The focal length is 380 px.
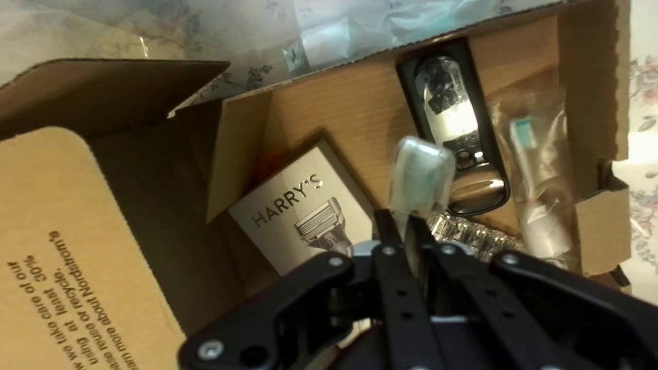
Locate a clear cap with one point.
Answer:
[419, 177]

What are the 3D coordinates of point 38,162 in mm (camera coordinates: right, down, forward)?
(-119, -10, 154)

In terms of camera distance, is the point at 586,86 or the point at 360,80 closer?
the point at 586,86

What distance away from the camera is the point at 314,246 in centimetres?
35.9

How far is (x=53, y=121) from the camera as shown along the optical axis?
0.199 m

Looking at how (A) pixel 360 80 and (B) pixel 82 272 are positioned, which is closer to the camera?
(B) pixel 82 272

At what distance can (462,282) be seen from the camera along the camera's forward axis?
0.338ft

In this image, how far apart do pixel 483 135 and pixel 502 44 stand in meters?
0.074

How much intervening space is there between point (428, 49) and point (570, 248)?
0.672 feet

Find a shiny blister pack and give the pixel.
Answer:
(473,239)

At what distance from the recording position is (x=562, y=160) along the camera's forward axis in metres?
0.308

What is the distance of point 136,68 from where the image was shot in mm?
206

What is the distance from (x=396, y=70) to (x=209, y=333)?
0.909 ft

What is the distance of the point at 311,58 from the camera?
303mm

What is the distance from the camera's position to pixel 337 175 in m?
0.334

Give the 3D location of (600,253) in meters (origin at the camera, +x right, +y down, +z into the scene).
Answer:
(0.181, 0.044, 0.254)

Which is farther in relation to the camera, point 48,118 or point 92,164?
point 48,118

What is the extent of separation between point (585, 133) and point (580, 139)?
15 mm

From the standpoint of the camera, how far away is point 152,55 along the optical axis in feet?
1.187

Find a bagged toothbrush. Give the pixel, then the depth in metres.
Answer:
(540, 180), 0.319 metres
